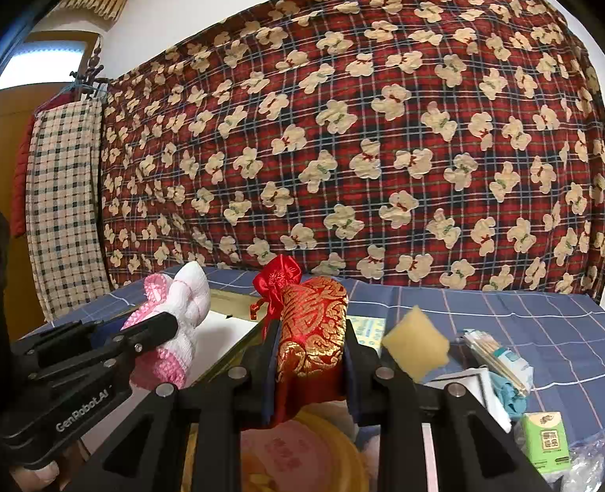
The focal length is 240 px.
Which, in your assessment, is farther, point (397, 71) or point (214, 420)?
point (397, 71)

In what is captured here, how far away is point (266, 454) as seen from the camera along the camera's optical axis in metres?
0.10

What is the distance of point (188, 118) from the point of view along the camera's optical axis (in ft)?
1.74

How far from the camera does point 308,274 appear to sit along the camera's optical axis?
0.53 m

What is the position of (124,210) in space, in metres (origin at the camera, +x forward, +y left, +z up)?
(0.737, 0.679, 0.150)

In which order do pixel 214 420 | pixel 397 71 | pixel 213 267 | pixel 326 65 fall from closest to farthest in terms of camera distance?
pixel 214 420 < pixel 397 71 < pixel 326 65 < pixel 213 267

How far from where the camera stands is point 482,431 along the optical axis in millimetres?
39

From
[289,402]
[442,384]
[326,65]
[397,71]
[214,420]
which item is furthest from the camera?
[326,65]

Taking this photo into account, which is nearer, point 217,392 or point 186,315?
point 217,392

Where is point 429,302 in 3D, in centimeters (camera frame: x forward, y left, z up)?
(37.2, -22.2, -9.6)

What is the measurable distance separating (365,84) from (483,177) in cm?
28.1

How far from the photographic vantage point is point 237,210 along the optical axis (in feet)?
1.75

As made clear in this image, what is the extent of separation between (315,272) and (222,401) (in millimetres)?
464

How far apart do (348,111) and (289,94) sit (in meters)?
0.13

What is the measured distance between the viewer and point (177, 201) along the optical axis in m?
0.59

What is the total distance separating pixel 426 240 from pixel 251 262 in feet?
1.28

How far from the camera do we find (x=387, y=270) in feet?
1.54

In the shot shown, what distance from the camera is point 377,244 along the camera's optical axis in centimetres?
45.5

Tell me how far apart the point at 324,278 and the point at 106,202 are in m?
1.06

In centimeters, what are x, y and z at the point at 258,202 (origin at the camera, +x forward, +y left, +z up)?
(50.8, 9.3, 9.3)

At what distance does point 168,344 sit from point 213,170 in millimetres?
480

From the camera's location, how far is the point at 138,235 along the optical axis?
2.427ft

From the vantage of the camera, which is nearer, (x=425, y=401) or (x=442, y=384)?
(x=425, y=401)
